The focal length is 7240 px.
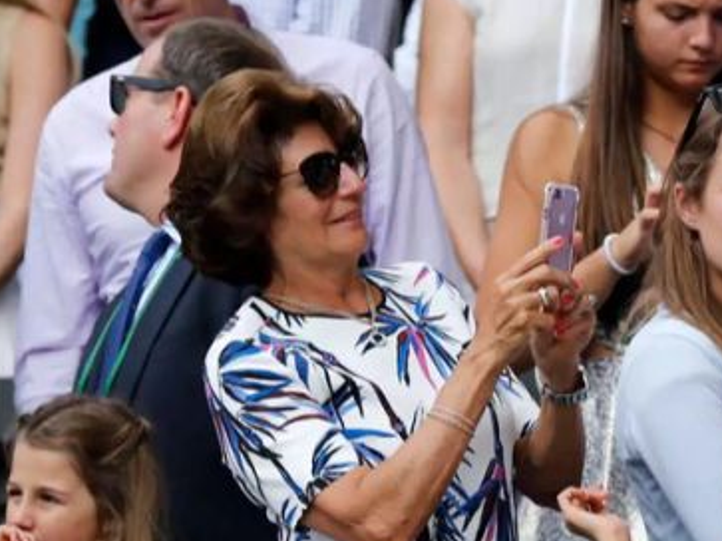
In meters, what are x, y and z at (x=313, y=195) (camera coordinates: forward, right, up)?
(12.26, -0.08, 0.13)

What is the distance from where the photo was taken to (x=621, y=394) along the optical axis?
502 inches

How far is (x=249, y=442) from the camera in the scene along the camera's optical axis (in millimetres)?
12029

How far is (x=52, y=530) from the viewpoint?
41.5 feet

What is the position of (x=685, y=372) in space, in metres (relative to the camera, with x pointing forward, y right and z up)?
(12.53, 0.56, -0.18)

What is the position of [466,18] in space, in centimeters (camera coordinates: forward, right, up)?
(1679, 24, 58)

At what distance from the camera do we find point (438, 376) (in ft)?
40.1

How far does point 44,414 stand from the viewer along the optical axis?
12.8 metres

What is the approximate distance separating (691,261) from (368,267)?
2.66 ft

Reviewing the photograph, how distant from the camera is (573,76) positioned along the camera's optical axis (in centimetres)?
1669

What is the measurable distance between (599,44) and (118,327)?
138cm

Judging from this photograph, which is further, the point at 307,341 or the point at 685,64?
the point at 685,64

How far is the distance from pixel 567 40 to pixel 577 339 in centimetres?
464

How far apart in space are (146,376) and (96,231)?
240cm

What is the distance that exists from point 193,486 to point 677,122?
167 cm

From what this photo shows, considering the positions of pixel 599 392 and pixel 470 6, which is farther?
pixel 470 6

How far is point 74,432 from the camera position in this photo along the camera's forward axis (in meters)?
12.7

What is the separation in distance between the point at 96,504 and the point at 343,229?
30.6 inches

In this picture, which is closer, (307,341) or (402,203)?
(307,341)

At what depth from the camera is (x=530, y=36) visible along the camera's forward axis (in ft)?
54.5

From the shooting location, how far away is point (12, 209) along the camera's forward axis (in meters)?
17.1
